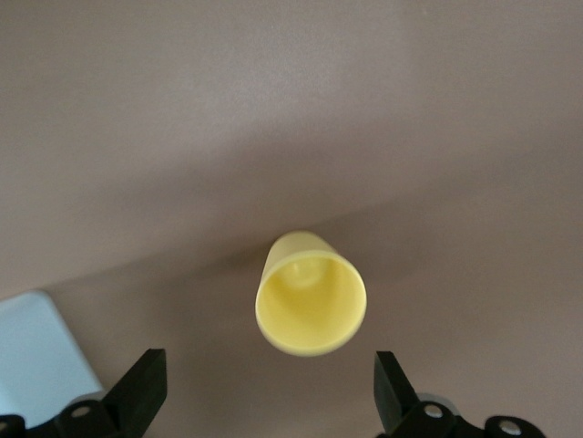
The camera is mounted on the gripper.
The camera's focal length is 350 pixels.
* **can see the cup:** Yes.
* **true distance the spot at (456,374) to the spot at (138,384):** 14.5 inches.
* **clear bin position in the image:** No clear bin in view.
